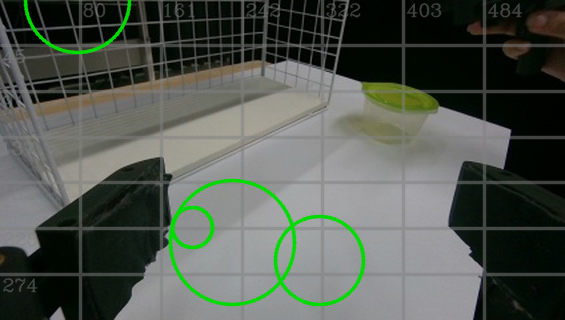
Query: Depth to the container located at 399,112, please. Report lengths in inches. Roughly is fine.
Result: roughly 15 inches
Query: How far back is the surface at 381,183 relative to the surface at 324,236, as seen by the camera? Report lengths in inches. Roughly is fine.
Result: roughly 3 inches
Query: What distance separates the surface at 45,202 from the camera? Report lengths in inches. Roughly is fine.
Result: roughly 10 inches
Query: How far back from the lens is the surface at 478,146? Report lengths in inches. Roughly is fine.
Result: roughly 17 inches
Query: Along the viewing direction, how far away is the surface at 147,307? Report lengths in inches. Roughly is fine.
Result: roughly 7 inches
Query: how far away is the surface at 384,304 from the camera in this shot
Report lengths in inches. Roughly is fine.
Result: roughly 8 inches
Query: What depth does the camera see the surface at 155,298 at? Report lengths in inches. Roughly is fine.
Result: roughly 8 inches
